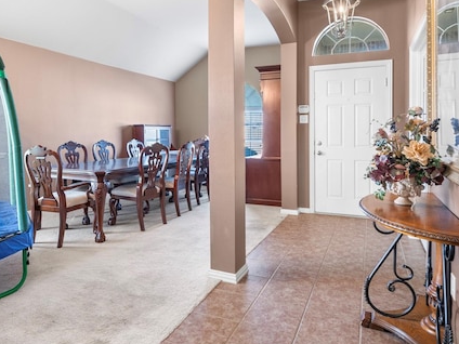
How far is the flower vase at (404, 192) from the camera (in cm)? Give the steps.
Edge pixels: (388, 189), (423, 189)
Real size ~ 19.3 cm
Apparent size = 423 - 388 = 35 px
Focal length ~ 340 px
Distance = focal length * real size / apparent size = 340 * 19.3 / 35 = 187.5 cm
